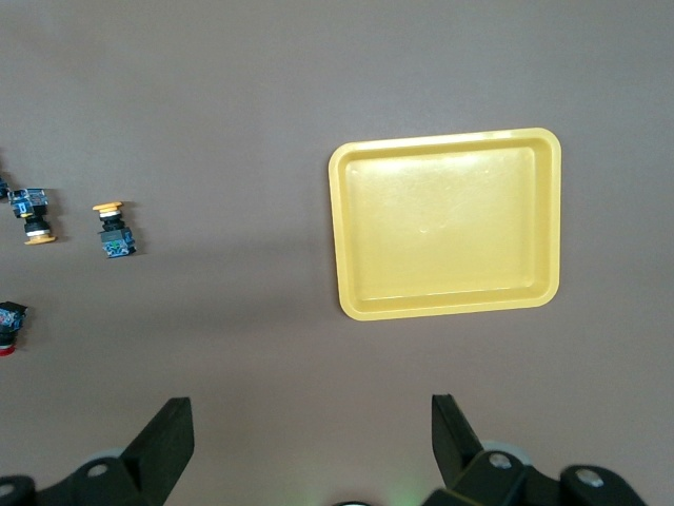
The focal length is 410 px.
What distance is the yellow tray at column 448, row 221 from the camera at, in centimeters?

approx. 61.6cm

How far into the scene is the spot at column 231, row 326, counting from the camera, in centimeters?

approx. 64.9cm

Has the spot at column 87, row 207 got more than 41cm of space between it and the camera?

yes

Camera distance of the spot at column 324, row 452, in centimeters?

approx. 69.2cm

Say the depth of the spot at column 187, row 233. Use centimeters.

approx. 62.1cm

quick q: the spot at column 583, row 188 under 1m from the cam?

yes

